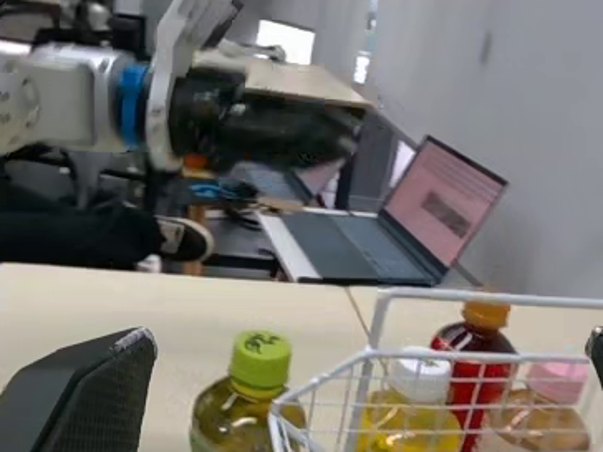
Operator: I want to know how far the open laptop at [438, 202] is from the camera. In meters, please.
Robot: 1.15
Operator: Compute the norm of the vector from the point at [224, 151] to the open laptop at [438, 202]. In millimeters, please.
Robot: 829
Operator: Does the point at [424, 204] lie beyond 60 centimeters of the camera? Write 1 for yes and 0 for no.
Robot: 1
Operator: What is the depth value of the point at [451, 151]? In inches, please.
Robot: 46
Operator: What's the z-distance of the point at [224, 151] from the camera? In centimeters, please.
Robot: 37
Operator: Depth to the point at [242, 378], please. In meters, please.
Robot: 0.32
